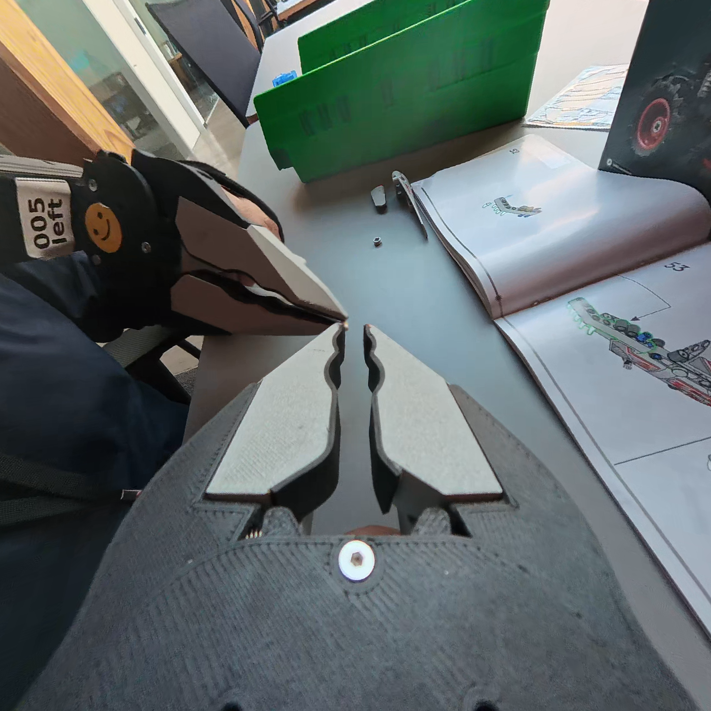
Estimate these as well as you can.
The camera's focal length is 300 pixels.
[request] Depth reading at the tooth at (x=379, y=198)? Round it. Use a full sentence.
[reply] From where the picture was taken, the tooth at (x=379, y=198) is about 31 cm away.
[request] Please tell me the depth of the surface at (x=448, y=271) as seen from the camera. Round it. Use a full sentence.
[reply] From the viewpoint of this photo, the surface at (x=448, y=271) is 23 cm away.
[request] please estimate depth for the green bin at (x=404, y=88)
Round it. Use a full sentence.
[reply] The distance between the lens and the green bin at (x=404, y=88) is 30 cm.
[request] How far off is the small bush at (x=377, y=241) from whoever took this picture? Round it. Use a full sentence.
[reply] Seen from the camera, the small bush at (x=377, y=241) lies at a depth of 28 cm.
[request] Given the open instruction booklet at (x=577, y=269) and the surface at (x=207, y=401), return the one closer to the camera. Use a full sentence.
[reply] Weighing the open instruction booklet at (x=577, y=269) against the surface at (x=207, y=401) for camera distance, the nearer is the open instruction booklet at (x=577, y=269).
[request] How much further from the camera does the surface at (x=513, y=294) appear to be than the surface at (x=320, y=500)? Round it. Use a full sentence.
[reply] The depth gap between the surface at (x=320, y=500) and the farther surface at (x=513, y=294) is 11 cm.
[request] depth of the surface at (x=486, y=488)
Round it. Use a full sentence.
[reply] The camera sees the surface at (x=486, y=488) at a depth of 7 cm.
[request] Tell me the distance between the small bush at (x=377, y=241) and the green bin at (x=404, y=88). Round it. Use a full sentence.
[reply] Between the small bush at (x=377, y=241) and the green bin at (x=404, y=88), the distance is 16 cm.
